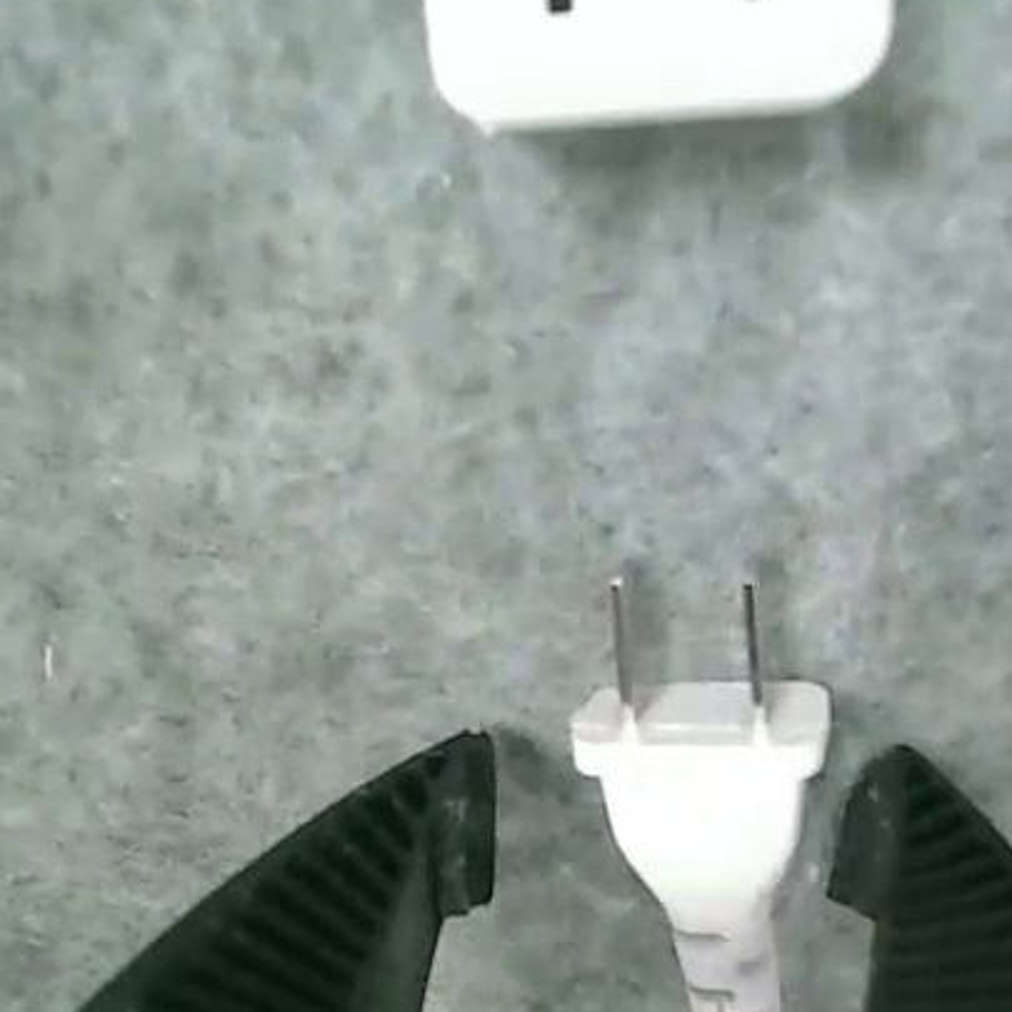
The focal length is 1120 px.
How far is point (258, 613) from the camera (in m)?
0.120
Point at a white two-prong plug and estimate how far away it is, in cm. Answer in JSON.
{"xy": [708, 788], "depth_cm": 11.2}
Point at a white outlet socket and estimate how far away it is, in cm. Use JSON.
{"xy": [663, 38], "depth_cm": 7.3}
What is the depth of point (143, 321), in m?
0.107
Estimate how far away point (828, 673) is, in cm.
11.7
